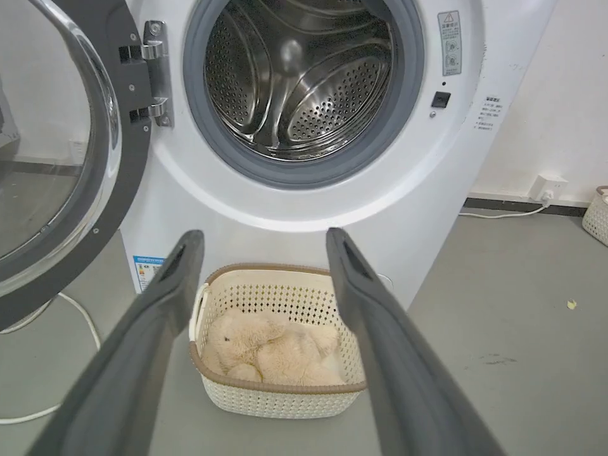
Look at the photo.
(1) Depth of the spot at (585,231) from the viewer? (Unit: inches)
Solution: 46.9 in
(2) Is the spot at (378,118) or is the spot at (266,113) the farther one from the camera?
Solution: The spot at (266,113)
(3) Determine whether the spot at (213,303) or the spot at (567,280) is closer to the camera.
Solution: The spot at (213,303)
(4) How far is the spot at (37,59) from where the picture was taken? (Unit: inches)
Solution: 10.6 in
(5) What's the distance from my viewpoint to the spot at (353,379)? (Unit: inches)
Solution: 22.1 in
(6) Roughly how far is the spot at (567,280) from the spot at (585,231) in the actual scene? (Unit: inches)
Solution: 15.0 in
